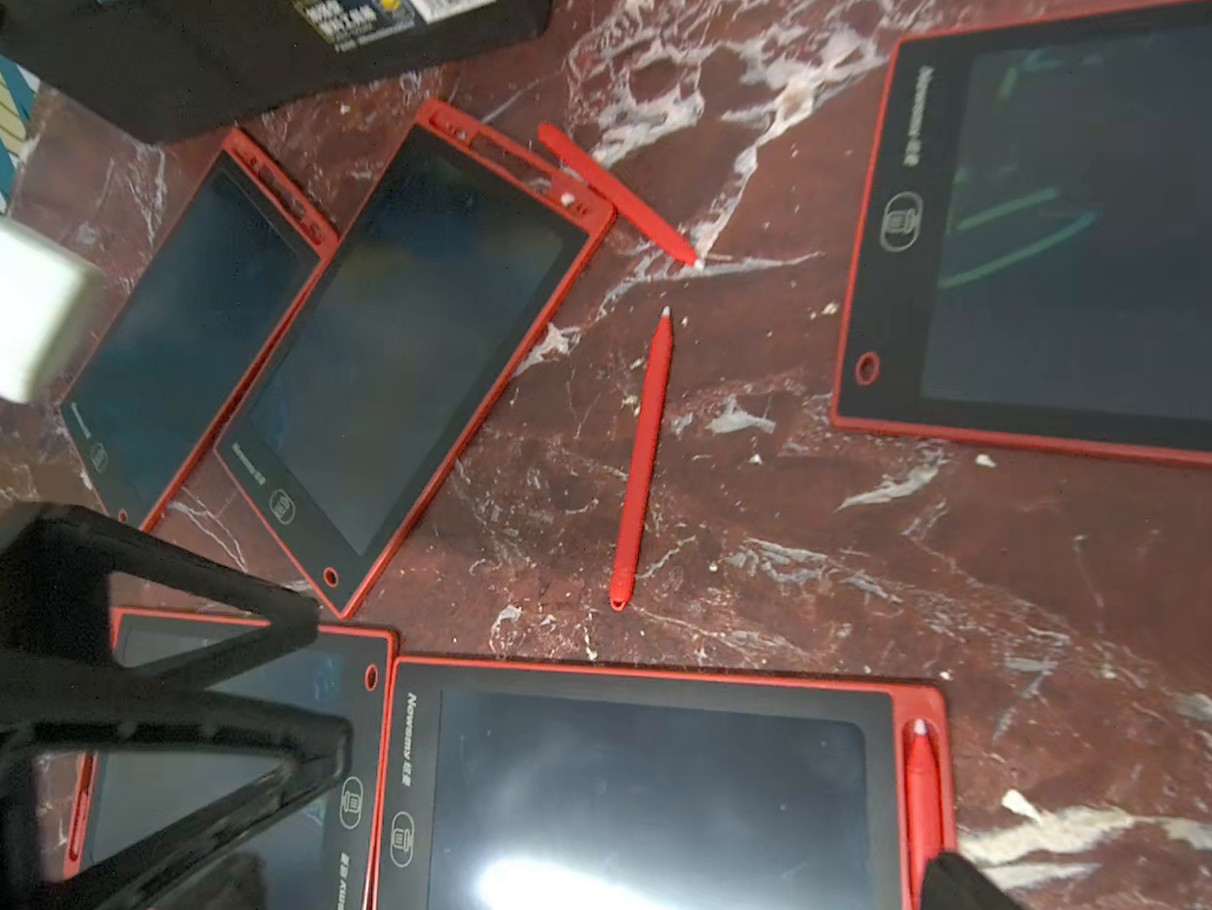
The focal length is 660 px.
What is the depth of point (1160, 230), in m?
0.206
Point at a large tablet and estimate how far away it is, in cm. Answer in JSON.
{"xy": [1198, 233], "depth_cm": 20.2}
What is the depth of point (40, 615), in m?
0.189
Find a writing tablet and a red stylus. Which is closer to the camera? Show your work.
Writing tablet: at (476, 233), depth: about 32.6 cm
Red stylus: at (664, 330), depth: about 27.5 cm
Comparison: 27.5 < 32.6
Answer: red stylus
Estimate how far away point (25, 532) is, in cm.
17.5
